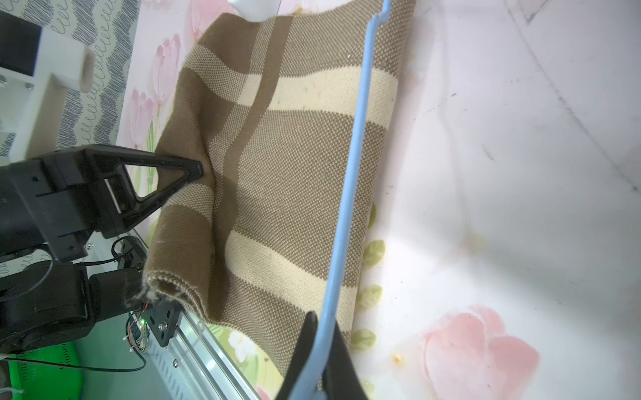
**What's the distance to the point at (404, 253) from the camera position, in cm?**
16.7 centimetres.

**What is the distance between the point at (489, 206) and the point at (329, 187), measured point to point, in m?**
0.104 metres.

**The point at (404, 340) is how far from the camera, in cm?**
16.5 centimetres.

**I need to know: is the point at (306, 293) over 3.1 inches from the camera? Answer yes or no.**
Yes.

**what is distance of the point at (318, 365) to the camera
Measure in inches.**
2.6 inches.

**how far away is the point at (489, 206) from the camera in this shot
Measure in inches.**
5.6 inches.

